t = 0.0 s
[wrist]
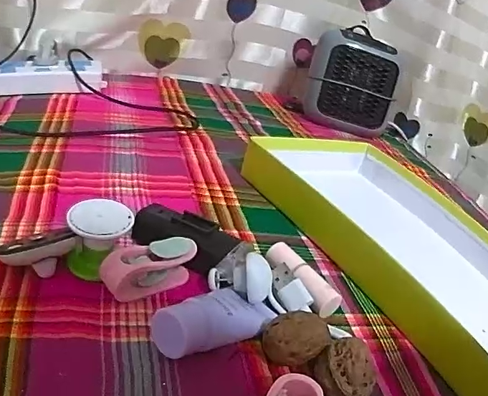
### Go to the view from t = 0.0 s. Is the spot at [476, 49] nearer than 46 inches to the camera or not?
yes

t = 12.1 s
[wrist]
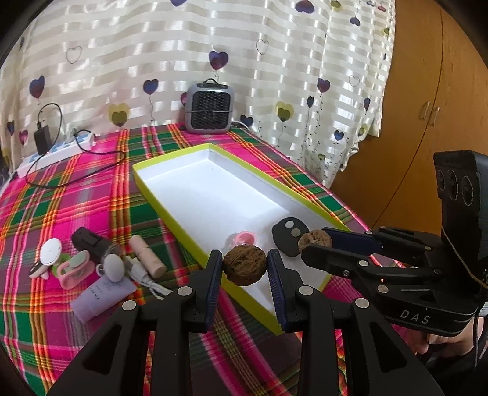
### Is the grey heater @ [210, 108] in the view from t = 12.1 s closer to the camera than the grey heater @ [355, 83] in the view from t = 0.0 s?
yes

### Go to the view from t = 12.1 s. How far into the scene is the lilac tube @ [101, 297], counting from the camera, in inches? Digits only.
4.5

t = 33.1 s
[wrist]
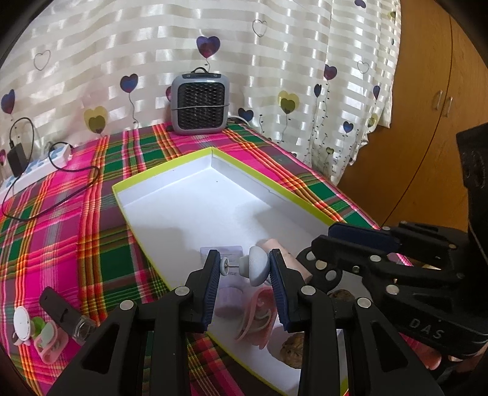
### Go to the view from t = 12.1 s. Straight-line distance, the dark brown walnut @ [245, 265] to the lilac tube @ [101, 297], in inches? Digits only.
5.1

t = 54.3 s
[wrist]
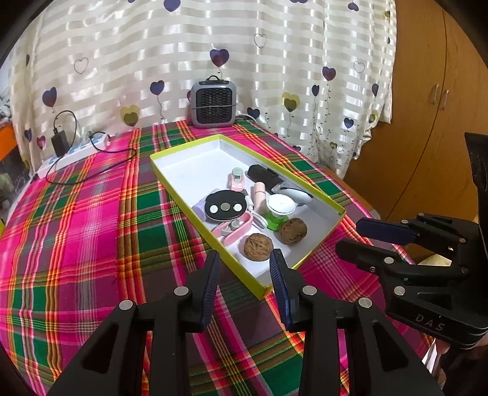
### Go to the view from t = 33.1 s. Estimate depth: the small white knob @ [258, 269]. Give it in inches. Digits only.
4.1

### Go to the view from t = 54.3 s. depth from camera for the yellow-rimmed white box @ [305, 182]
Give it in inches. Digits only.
9.9

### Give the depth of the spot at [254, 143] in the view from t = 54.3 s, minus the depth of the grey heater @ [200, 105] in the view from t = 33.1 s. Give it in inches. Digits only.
3.4

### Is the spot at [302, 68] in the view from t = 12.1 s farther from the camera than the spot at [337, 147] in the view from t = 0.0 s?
yes

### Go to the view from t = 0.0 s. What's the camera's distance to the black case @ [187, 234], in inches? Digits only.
9.4

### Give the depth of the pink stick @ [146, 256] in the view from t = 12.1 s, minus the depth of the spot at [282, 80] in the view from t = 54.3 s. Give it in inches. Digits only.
-14.5

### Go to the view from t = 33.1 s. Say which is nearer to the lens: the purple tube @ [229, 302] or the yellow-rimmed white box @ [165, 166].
purple tube

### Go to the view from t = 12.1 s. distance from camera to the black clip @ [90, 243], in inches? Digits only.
5.6

